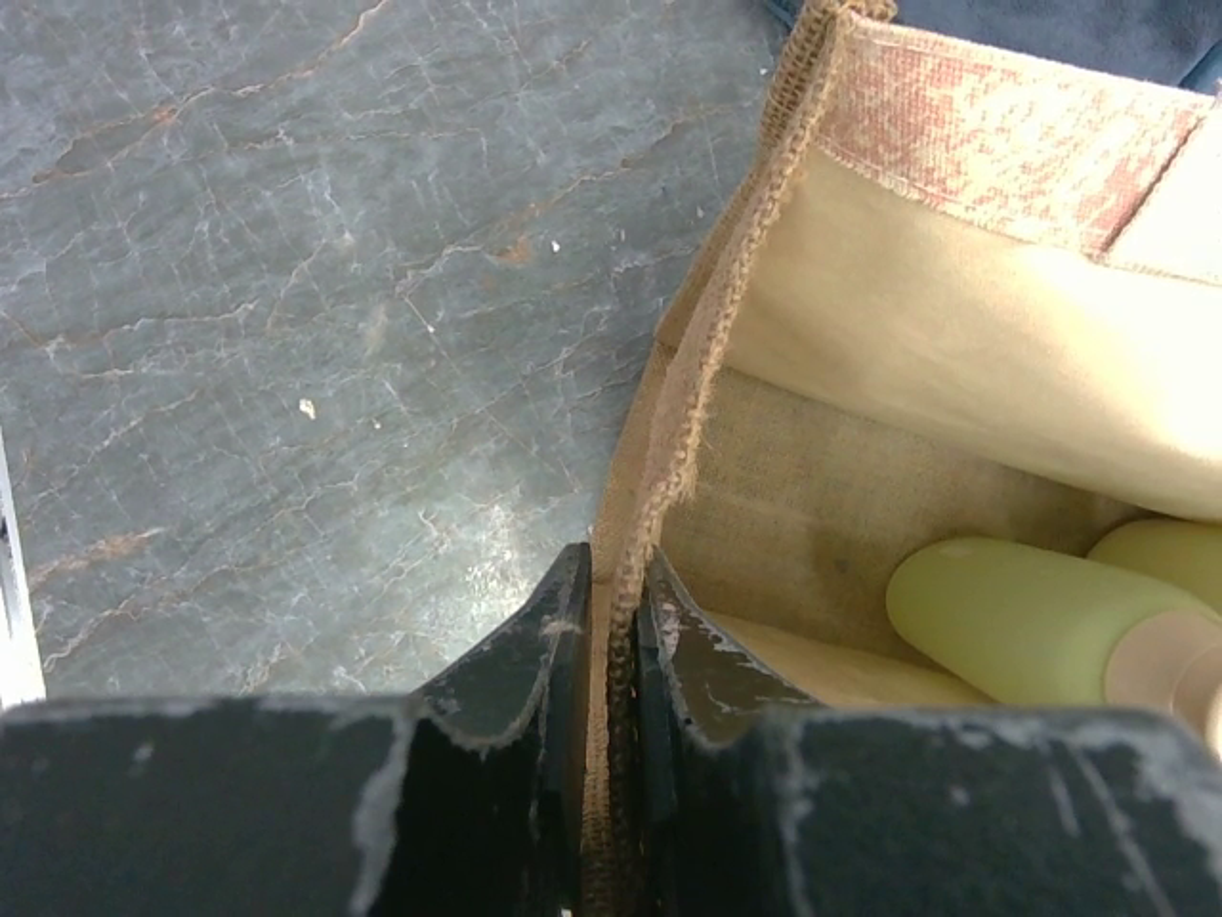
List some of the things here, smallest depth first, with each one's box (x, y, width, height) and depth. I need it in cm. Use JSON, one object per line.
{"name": "light green bottle", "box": [886, 537, 336, 216], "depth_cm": 27.6}
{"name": "light green bottle", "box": [1088, 520, 134, 91], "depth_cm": 30.8}

